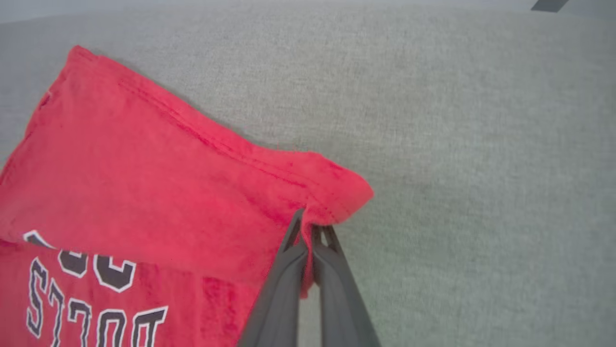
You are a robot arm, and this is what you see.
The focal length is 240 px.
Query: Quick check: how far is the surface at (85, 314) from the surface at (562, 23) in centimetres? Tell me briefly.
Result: Best guess: 44.6 cm.
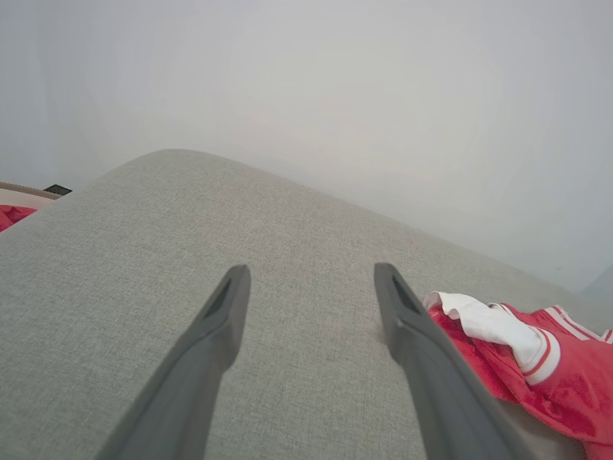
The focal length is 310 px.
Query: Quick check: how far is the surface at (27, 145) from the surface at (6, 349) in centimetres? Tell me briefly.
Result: Best guess: 70.1 cm.
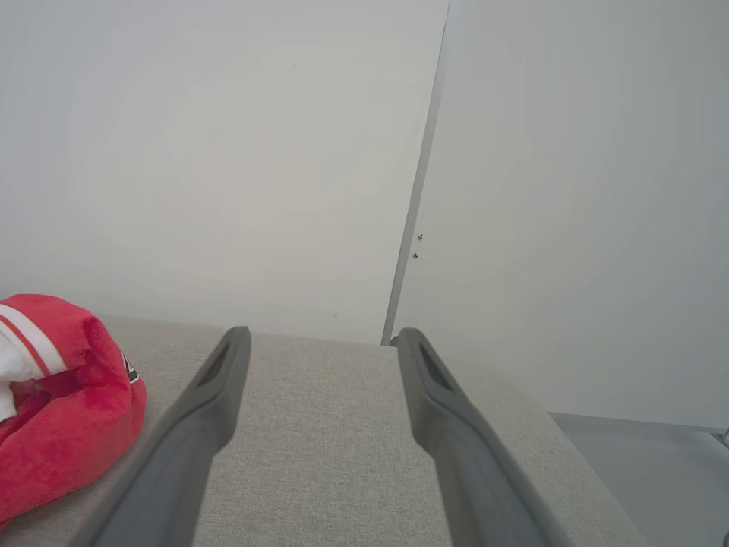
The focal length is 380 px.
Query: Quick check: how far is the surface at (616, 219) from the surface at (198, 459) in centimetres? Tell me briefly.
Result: Best guess: 89.6 cm.
